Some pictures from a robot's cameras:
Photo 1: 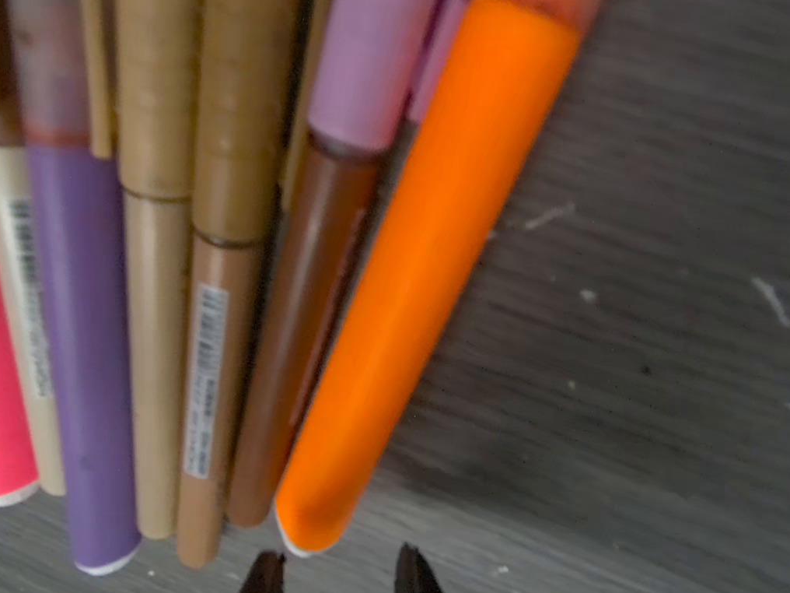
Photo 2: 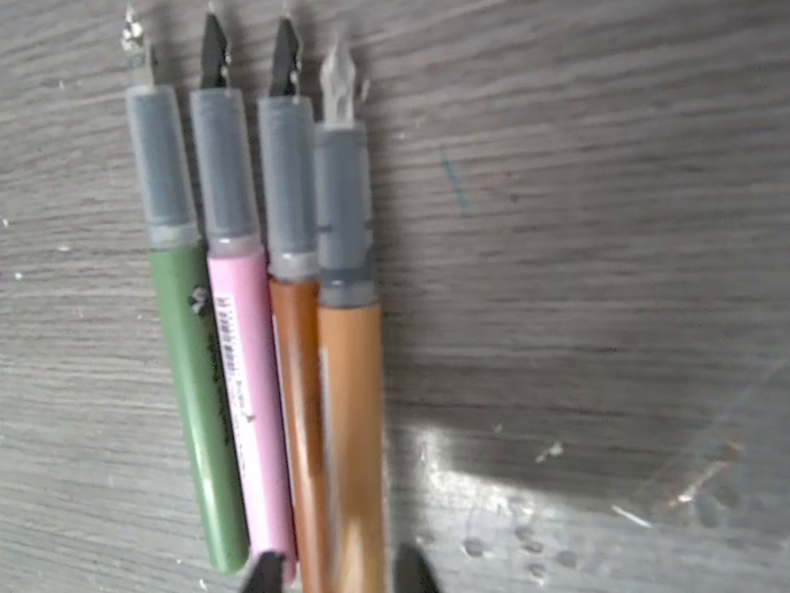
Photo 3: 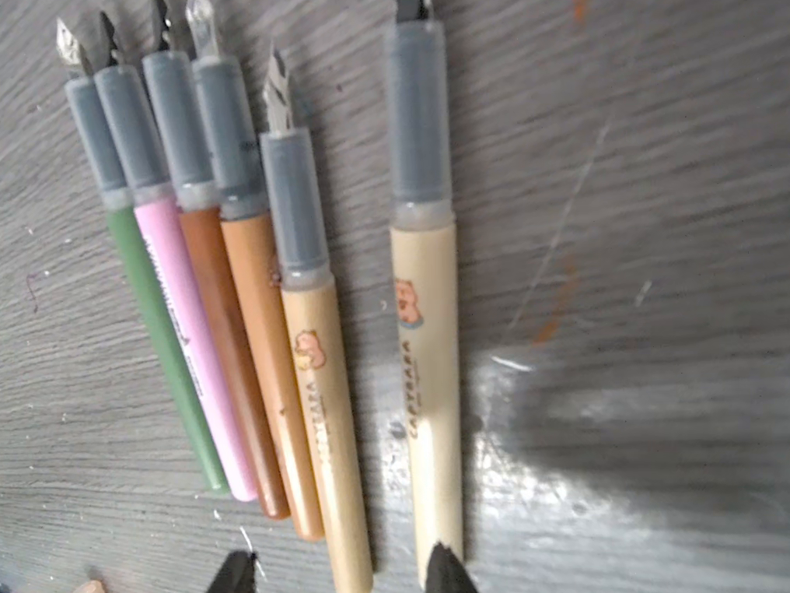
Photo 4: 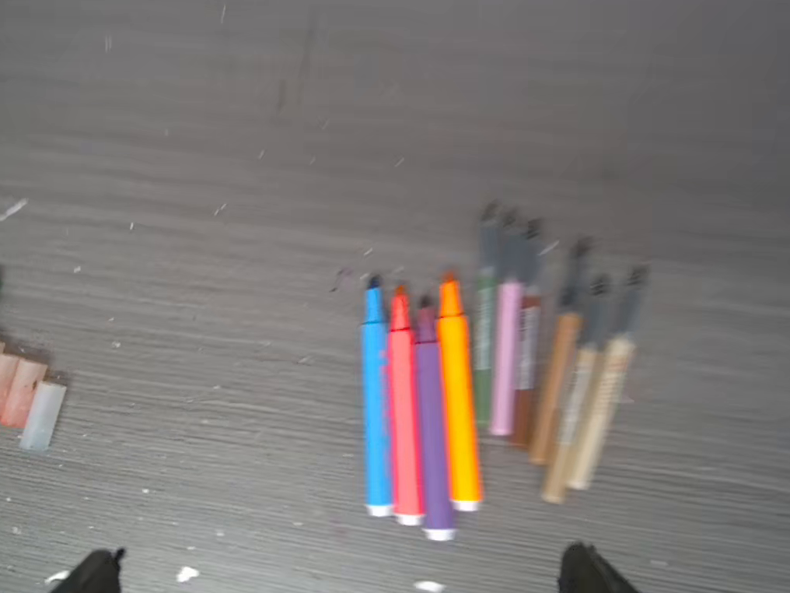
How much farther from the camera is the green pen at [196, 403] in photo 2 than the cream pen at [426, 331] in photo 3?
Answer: 2.7 cm
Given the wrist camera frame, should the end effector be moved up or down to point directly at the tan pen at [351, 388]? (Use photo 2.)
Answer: Up
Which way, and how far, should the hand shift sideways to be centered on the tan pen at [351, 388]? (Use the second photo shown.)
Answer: 0.2 cm right
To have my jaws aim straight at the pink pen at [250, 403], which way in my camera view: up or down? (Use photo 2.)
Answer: Up
